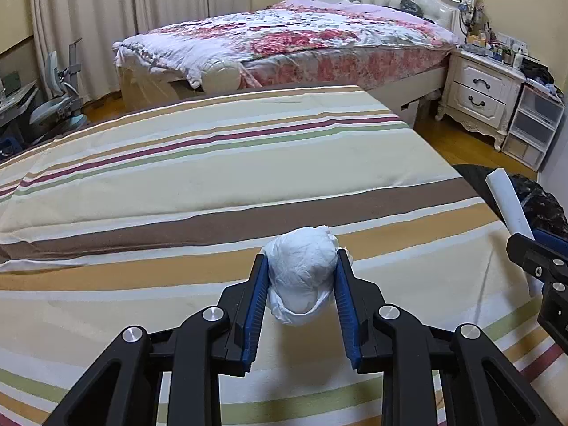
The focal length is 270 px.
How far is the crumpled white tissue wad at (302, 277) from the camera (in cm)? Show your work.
Actual span: about 4.0 cm
Opposite edges: (297, 228), (307, 322)
Span in the image = sqrt((307 - 297)^2 + (322 - 228)^2) = 95 px
Depth = focal length * actual span / span in the image = 270 * 4.0 / 95 = 11.4 cm
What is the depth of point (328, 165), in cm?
24.6
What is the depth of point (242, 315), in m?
0.08
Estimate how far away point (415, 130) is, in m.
1.60
